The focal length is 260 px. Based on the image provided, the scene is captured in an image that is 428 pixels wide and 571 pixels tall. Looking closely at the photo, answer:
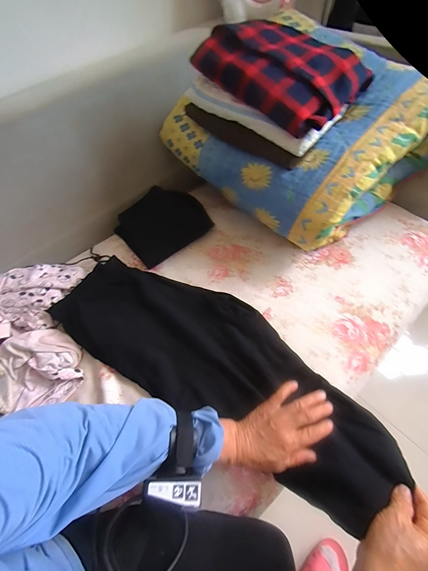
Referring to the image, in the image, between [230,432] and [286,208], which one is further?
[286,208]

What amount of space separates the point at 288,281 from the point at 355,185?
0.223m

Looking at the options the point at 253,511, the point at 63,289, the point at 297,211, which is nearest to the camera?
the point at 253,511

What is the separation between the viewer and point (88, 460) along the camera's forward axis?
282 mm

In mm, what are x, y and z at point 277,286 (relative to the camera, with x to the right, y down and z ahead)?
(139, 1, 582)

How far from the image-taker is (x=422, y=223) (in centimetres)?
65.8

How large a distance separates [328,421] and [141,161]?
2.466 ft

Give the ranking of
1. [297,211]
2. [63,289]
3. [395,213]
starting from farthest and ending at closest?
[395,213] > [63,289] > [297,211]

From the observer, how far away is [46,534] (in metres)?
0.252

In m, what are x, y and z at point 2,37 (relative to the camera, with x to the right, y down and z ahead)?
(-0.356, -0.418, 0.445)

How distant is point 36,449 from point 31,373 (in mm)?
338

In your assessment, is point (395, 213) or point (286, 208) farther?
point (395, 213)

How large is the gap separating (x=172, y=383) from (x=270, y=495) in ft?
0.797

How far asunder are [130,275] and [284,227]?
1.191ft

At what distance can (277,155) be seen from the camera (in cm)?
53.3

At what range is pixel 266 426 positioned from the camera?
37.1cm

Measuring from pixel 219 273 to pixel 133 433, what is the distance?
0.389 metres

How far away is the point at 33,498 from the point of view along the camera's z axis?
8.76 inches

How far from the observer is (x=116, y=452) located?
0.971 feet

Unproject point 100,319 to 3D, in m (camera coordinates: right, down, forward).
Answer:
(-0.242, 0.071, 0.563)

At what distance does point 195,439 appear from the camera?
1.121 feet

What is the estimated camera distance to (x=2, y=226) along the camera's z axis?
0.640 metres

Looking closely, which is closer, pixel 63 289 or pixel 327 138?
pixel 327 138
